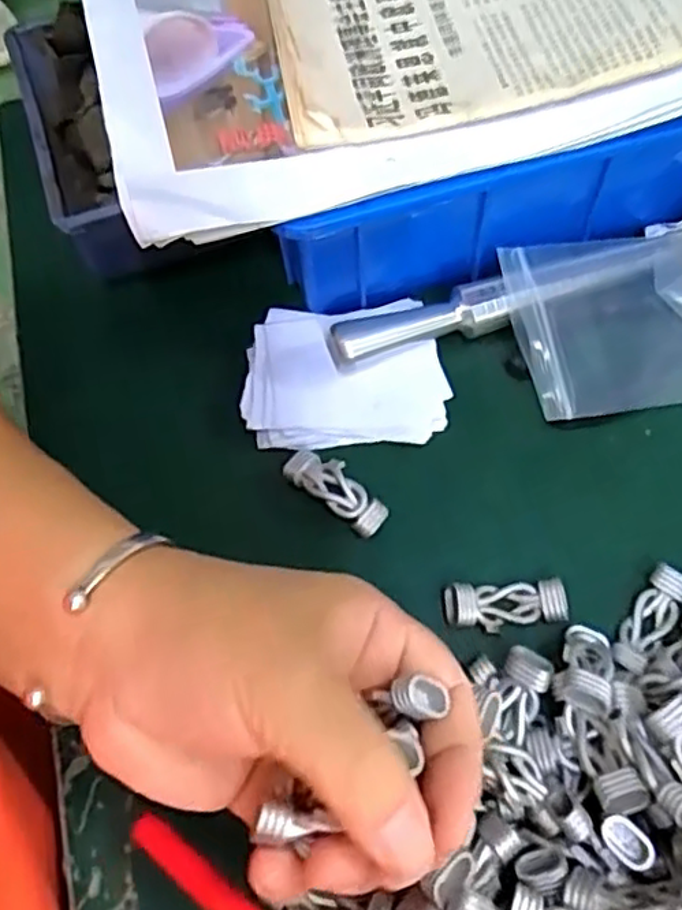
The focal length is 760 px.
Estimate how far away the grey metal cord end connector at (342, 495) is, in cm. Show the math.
Edge pixels: (292, 455), (383, 524)
Real size: about 4.6 cm
Size in pixels = sqrt((383 - 292)^2 + (524 - 455)^2) = 114 px
Distance = focal length * real size / size in pixels = 760 * 4.6 / 114 = 30.7 cm
